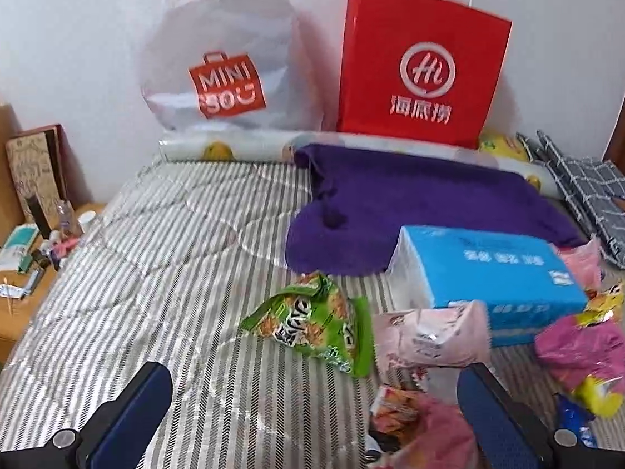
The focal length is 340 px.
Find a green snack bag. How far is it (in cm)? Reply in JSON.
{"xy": [307, 316], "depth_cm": 21.3}
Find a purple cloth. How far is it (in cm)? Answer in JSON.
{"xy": [366, 193], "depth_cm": 40.6}
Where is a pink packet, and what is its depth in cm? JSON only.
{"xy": [431, 336], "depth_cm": 18.4}
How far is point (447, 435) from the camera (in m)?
0.136
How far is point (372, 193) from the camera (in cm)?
40.7
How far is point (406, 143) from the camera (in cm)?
45.2
